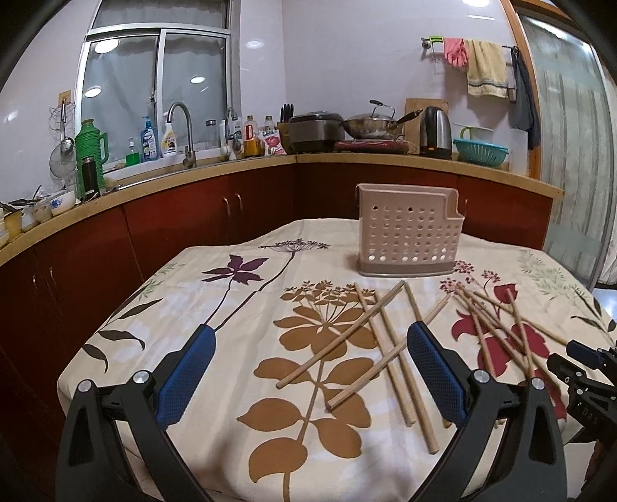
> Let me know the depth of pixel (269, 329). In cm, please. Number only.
29.5
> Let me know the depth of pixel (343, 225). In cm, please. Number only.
69.2
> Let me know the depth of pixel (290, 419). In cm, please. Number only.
18.1
